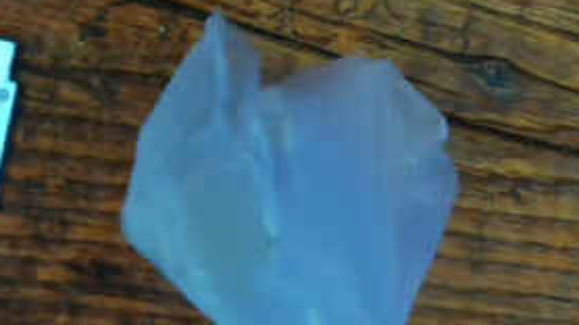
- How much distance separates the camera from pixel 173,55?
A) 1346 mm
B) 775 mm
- B
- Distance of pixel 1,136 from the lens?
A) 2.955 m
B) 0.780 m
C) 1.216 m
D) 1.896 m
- B
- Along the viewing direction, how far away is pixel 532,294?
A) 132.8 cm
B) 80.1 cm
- B
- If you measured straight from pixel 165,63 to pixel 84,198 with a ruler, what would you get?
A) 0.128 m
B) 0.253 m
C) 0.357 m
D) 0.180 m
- A
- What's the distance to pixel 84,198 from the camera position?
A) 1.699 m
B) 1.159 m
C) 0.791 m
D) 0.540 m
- C
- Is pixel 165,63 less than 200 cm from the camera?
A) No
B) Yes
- B
